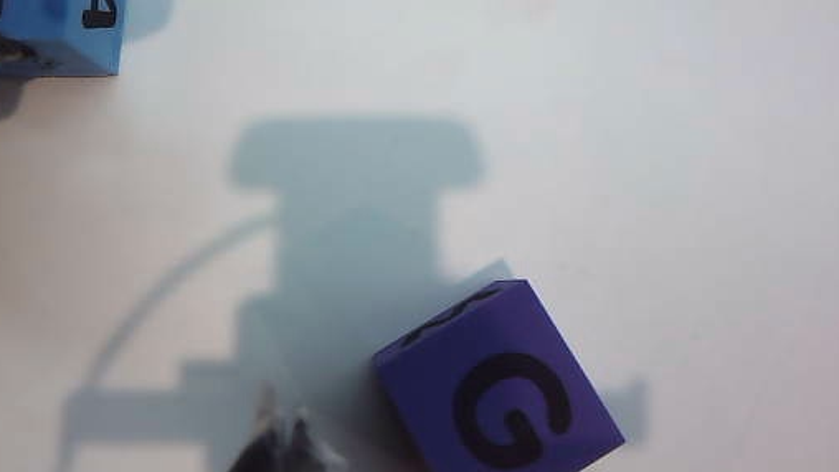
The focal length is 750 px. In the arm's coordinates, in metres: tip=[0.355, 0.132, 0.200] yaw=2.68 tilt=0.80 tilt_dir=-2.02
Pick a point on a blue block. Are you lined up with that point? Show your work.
Blue block: pixel (501, 410)
Where the gripper would land, going straight down: (339, 366)
Offset right in the picture ≈ 0.046 m
Offset up in the picture ≈ -0.008 m
Picture right, in the arm's axes = (cos(yaw), sin(yaw)) = (cos(2.68), sin(2.68)) = (-0.895, 0.445)
Picture up, in the arm's axes = (-sin(yaw), cos(yaw)) = (-0.445, -0.895)
Move = offset right × picture right + offset up × picture up = 0.046 × (-0.895, 0.445) + (-0.008) × (-0.445, -0.895) = (-0.038, 0.028) m
New position = tip + move = (0.355, 0.132) + (-0.038, 0.028) = (0.317, 0.160) m
Distance to move = √((-0.038)² + 0.028²) = 0.047 m
Lined up (within 0.02 m)? 0.047 ≥ 0.02, so no
